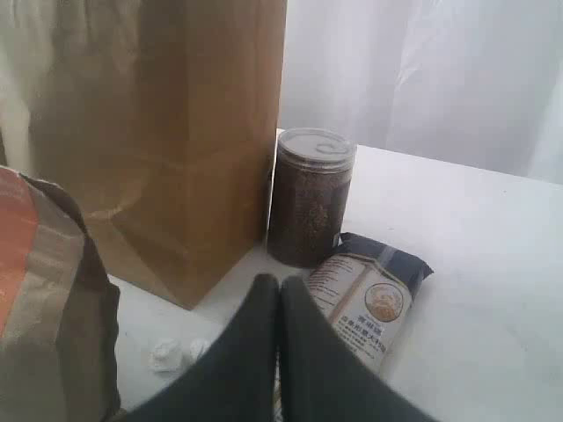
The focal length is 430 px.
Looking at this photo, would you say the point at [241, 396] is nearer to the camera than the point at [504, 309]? yes
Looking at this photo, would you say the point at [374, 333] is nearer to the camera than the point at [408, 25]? yes
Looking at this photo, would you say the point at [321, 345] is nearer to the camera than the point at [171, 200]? yes
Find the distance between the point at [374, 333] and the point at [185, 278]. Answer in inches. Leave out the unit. 6.1
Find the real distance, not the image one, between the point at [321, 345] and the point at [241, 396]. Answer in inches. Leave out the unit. 0.9
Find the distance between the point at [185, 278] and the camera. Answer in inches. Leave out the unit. 13.9
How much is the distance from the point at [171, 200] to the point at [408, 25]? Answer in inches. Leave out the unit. 21.6
